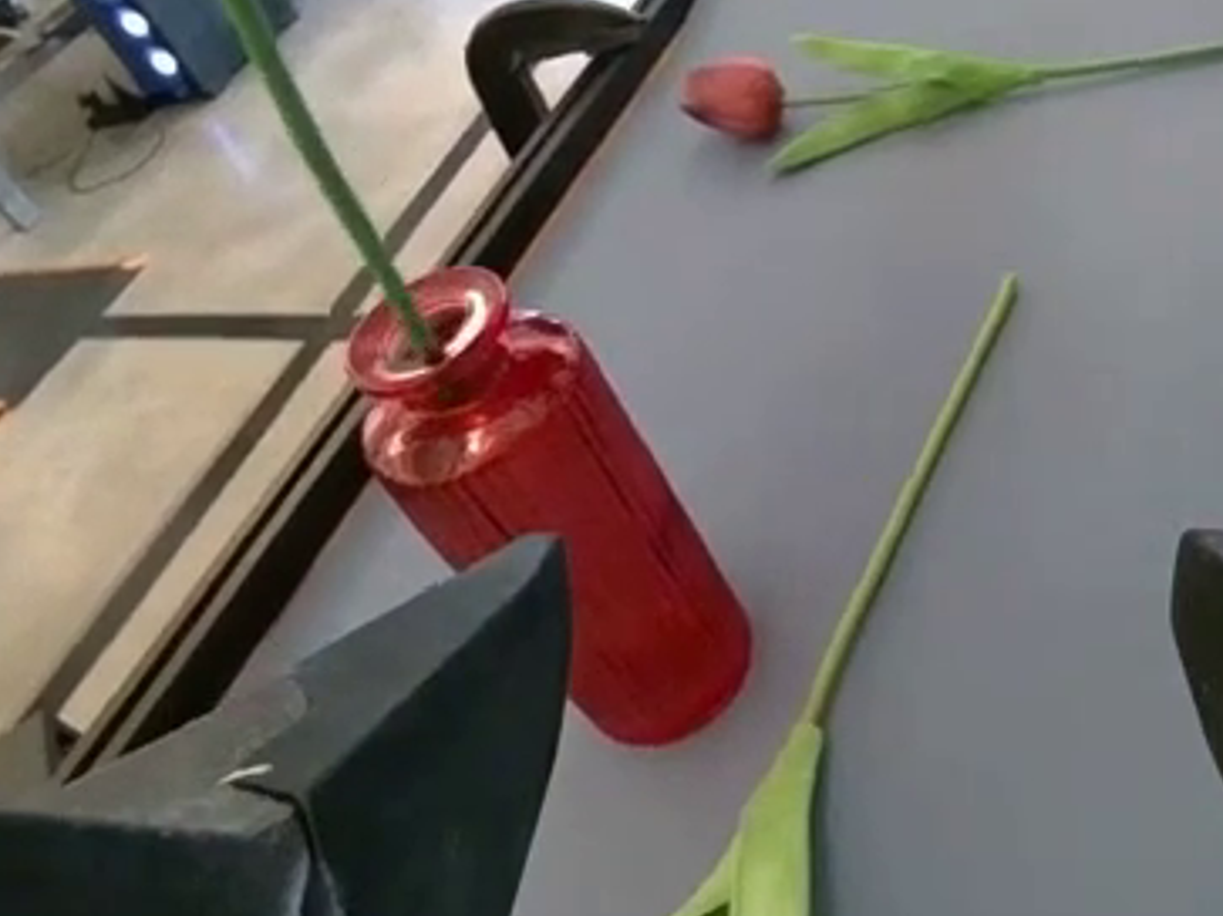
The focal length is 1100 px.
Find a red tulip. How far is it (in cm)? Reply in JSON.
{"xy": [736, 89], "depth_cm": 46.4}
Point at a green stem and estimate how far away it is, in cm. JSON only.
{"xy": [1005, 298], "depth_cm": 36.2}
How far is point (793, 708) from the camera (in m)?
0.285
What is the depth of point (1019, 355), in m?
0.346
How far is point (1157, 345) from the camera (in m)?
0.331
